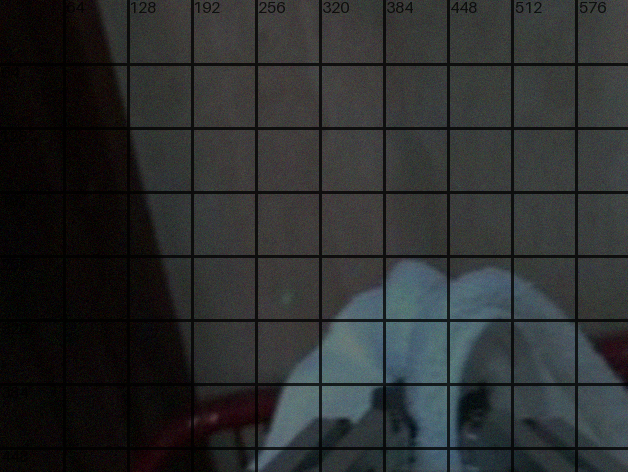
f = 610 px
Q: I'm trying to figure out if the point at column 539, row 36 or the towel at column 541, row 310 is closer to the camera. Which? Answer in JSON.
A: {"estimate": "towel at column 541, row 310"}
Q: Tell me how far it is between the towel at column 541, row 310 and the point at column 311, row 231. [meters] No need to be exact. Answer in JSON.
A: {"estimate_m": 0.15}
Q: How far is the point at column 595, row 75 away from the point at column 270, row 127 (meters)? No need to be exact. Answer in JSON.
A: {"estimate_m": 0.16}
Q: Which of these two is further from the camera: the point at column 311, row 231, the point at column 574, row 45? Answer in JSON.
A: {"estimate": "point at column 311, row 231"}
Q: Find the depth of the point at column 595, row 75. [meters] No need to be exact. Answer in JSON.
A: {"estimate_m": 0.27}
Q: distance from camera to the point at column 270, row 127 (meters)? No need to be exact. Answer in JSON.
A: {"estimate_m": 0.30}
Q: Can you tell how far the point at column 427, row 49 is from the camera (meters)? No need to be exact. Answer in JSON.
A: {"estimate_m": 0.28}
